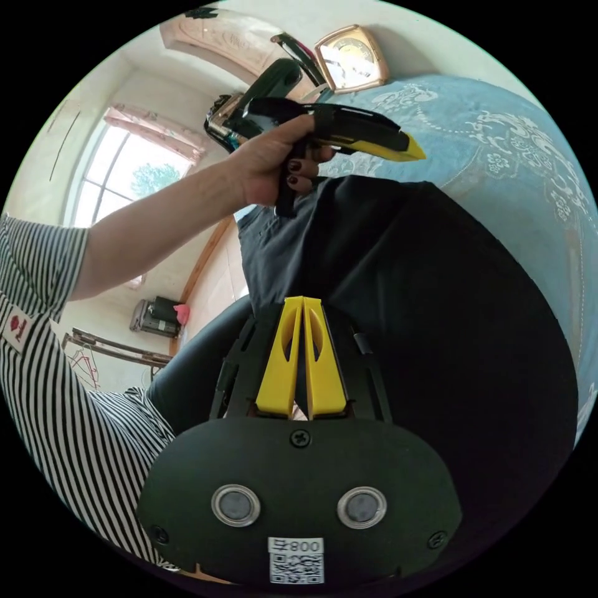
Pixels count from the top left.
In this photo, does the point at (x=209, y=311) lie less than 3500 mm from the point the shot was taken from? Yes.
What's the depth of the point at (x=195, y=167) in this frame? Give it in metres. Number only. 2.094
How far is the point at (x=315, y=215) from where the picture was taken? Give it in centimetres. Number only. 25.7
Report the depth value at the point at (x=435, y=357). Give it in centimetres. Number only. 13.2
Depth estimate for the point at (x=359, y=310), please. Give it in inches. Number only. 7.7
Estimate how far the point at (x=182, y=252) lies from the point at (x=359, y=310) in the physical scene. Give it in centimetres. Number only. 390.5
